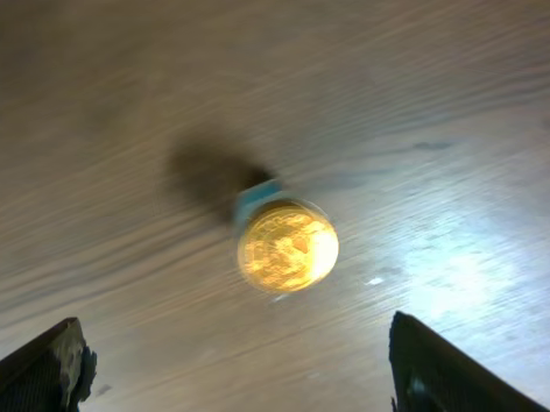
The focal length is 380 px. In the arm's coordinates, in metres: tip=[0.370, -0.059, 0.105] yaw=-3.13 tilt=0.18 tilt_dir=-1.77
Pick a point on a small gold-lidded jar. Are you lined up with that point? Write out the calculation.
Small gold-lidded jar: pixel (289, 247)
Spot straight below the gripper: (215, 211)
Offset right in the image ≈ 0.030 m
Offset up in the image ≈ 0.000 m
Image right, in the arm's axes = (cos(yaw), sin(yaw)) = (cos(-3.13), sin(-3.13)) = (-1.000, -0.012)
Image up, in the arm's axes = (-sin(yaw), cos(yaw)) = (0.012, -1.000)
Move = offset right × image right + offset up × image up = 0.030 × (-1.000, -0.012) + 0.000 × (0.012, -1.000) = (-0.030, 0.000) m
New position = tip + move = (0.370, -0.059) + (-0.030, 0.000) = (0.340, -0.059) m
Distance to move = √((-0.030)² + 0.000²) = 0.030 m
Lined up (within 0.02 m)? 0.030 ≥ 0.02, so no
